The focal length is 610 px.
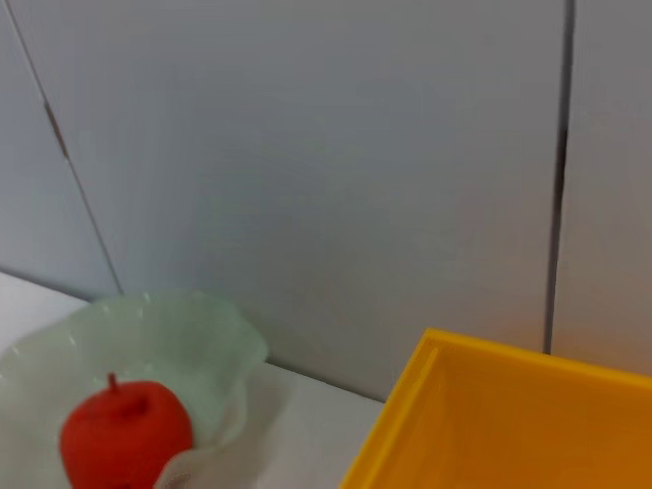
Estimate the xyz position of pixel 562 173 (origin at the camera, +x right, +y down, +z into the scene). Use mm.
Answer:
(112, -35, 304)

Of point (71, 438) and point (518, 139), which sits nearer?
point (518, 139)

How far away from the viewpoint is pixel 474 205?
0.34 m

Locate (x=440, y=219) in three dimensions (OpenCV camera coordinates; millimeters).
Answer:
(62, -15, 356)

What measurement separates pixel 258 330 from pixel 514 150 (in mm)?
278

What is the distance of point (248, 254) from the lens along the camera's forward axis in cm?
46.4

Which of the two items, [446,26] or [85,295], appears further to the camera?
[85,295]

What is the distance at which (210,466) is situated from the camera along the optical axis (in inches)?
16.90

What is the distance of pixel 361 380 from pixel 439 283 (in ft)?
0.42

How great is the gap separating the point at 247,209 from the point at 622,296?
0.808 ft

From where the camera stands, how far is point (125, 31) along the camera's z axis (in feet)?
1.33

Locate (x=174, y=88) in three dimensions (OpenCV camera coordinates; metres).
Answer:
(-0.105, -0.105, 0.411)

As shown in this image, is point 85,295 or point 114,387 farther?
point 85,295

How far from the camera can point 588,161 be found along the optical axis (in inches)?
11.58

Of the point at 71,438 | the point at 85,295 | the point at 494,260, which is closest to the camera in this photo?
the point at 494,260

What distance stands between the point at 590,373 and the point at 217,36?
27.7 cm

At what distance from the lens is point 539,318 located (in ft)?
1.17

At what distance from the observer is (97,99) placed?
458mm

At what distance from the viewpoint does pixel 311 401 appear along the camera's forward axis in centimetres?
47.1

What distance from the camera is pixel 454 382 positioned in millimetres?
341

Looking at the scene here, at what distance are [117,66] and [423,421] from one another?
30.9 centimetres

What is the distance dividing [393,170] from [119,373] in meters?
0.30

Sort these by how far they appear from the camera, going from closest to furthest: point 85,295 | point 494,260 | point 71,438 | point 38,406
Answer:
point 494,260 < point 71,438 < point 38,406 < point 85,295
